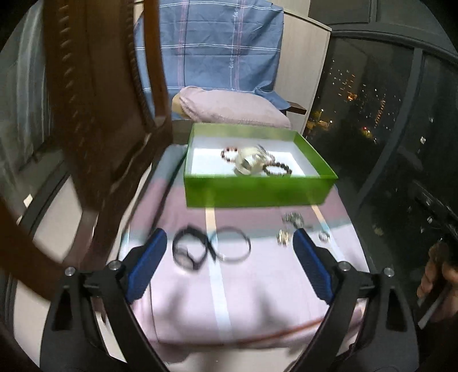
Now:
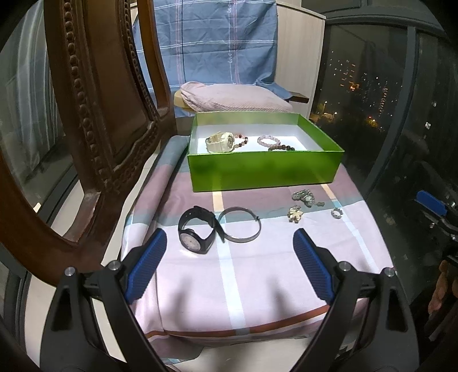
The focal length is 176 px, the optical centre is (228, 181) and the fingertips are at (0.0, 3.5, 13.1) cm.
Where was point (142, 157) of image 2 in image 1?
[139, 171]
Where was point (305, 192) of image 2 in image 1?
[296, 214]
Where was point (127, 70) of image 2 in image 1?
[126, 72]
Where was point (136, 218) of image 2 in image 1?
[132, 234]
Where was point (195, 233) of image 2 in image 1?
[188, 251]
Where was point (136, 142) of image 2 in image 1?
[133, 157]
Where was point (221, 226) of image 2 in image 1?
[212, 246]
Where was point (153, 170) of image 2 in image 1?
[149, 182]
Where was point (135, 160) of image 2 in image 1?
[132, 176]
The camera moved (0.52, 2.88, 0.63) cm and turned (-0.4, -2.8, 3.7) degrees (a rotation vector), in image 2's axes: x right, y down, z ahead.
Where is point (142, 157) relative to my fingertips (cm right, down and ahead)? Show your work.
Same point in image 1: (139, 171)
Lens distortion: too large to triangulate
Depth ≈ 23.8 cm
Right of the camera ≈ -12.7 cm
Down from the camera ≈ -3.7 cm
Offset = (right, down, depth) − fingertips = (-12.7, -3.7, 23.8) − (0.0, 3.5, 13.1) = (-12.7, -7.2, 10.7) cm
Would closing now pinch that exact spot? no
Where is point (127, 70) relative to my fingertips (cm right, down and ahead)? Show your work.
Same point in image 1: (126, 72)
Lens distortion: too large to triangulate
Depth ≈ 18.9 cm
Right of the camera ≈ -15.0 cm
Down from the camera ≈ -16.4 cm
Offset = (right, down, depth) − fingertips = (-15.0, -16.4, 18.9) − (0.0, 3.5, 13.1) = (-15.0, -19.9, 5.8) cm
Would closing now pinch that exact spot? no
